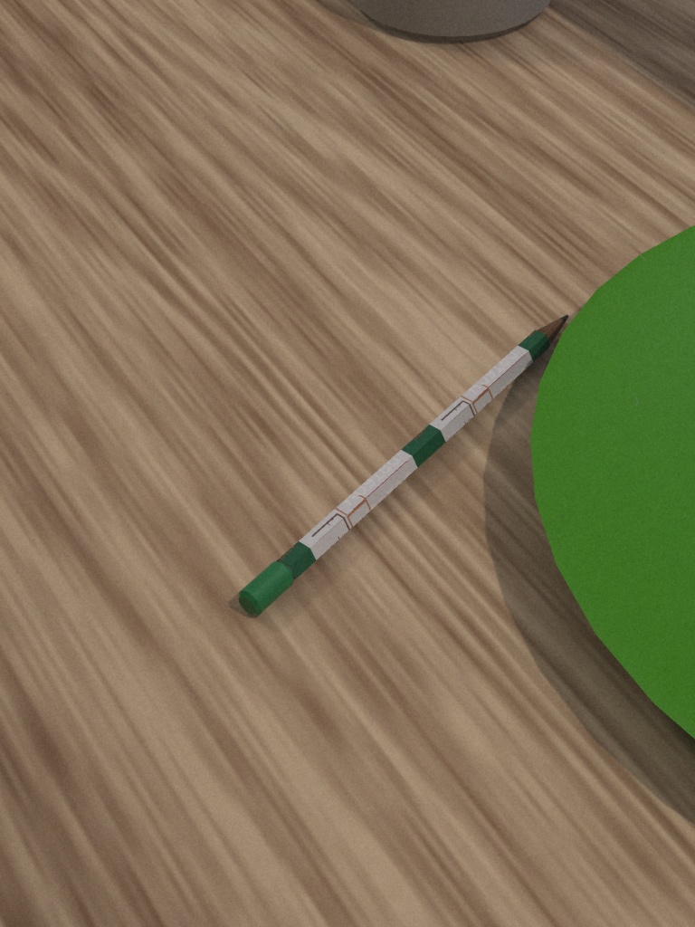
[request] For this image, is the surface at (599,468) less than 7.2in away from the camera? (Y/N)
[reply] N.
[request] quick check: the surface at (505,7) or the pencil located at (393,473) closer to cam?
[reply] The pencil located at (393,473).
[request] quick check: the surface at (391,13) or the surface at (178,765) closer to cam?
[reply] The surface at (178,765).
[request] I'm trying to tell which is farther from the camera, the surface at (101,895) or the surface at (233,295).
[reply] The surface at (233,295).
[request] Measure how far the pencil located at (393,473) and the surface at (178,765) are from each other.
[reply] 3.7in.
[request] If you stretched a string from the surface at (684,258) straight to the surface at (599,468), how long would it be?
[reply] 3.4in.
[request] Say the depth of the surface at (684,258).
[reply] 16.5in.
